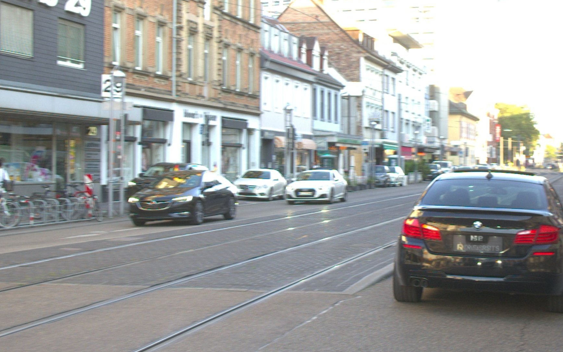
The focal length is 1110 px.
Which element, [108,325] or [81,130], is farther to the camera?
[81,130]

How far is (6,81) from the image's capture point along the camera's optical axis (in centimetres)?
3384

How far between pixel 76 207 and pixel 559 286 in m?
22.4

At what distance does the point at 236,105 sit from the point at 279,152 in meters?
9.98

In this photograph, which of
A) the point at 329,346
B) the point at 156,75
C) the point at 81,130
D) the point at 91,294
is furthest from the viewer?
the point at 156,75

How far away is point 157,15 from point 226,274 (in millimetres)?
32013

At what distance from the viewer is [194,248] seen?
19584mm

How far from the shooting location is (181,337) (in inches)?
382

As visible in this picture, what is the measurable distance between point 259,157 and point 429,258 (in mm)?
50743

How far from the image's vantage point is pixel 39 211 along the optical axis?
31.4m

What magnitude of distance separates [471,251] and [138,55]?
34585 millimetres

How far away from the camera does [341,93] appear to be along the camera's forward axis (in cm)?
7980

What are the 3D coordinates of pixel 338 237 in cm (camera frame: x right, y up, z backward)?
(116, -124, -2266)

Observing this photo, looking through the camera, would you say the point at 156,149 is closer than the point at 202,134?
Yes

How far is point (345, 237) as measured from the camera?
22681 mm

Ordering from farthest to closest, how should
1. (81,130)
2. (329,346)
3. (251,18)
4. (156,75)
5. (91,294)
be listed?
(251,18), (156,75), (81,130), (91,294), (329,346)

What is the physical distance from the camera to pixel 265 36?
61.2 metres

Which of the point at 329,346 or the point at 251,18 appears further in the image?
the point at 251,18

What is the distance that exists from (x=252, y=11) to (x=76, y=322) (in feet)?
162

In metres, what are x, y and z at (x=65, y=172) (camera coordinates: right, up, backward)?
(-7.40, 0.12, -38.04)

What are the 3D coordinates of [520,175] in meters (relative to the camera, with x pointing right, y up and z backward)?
(2.68, 0.00, -12.49)

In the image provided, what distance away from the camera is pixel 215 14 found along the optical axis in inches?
2064

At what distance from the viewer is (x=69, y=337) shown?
9.45 m
